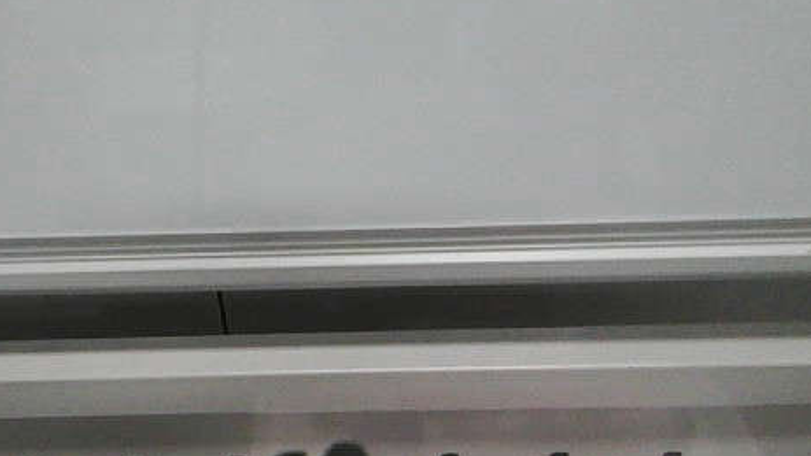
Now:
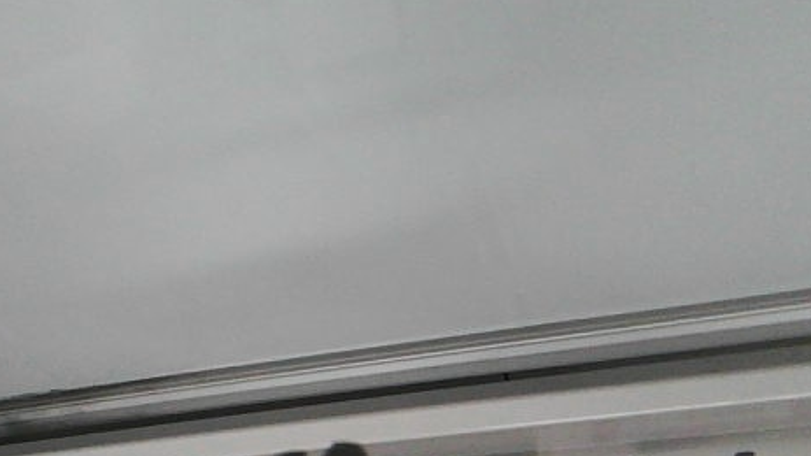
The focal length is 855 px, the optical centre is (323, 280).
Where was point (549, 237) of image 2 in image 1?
[275, 119]
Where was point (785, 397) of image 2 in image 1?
[488, 367]
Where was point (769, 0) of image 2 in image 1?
out of view
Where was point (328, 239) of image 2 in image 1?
[36, 71]
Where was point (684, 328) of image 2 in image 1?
[397, 255]
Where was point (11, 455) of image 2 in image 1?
out of view
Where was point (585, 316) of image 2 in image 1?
[305, 238]
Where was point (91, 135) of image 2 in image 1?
out of view
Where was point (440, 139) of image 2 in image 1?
out of view
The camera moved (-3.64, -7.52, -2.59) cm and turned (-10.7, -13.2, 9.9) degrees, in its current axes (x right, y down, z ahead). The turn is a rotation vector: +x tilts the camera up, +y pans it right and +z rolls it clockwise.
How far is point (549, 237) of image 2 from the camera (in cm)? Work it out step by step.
In image 1: (275, 119)
Lens distortion: small
Without the rotation = (275, 119) rotated by (10.7, 13.2, -9.9) degrees = (432, -63)
Shift in y = -63 - 237 = -300 px
Pixels from centre = -63 - 280 = -343 px
Depth = (focal length × move down - pixels from centre × move ahead) / shift = (855 × (-7.52) - (-343) × (-2.59)) / (-300) = (-6429.6 - 888.37) / (-300) = -7317.97 / (-300) = 24.4 cm
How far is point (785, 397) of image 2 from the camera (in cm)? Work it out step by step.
In image 1: (488, 367)
Lens distortion: small
Without the rotation = (488, 367) rotated by (10.7, 13.2, -9.9) degrees = (705, 157)
Shift in y = 157 - 397 = -240 px
Pixels from centre = 157 - 280 = -123 px
Depth = (focal length × move down - pixels from centre × move ahead) / shift = (855 × (-7.52) - (-123) × (-2.59)) / (-240) = (-6429.6 - 318.57) / (-240) = -6748.17 / (-240) = 28.1 cm
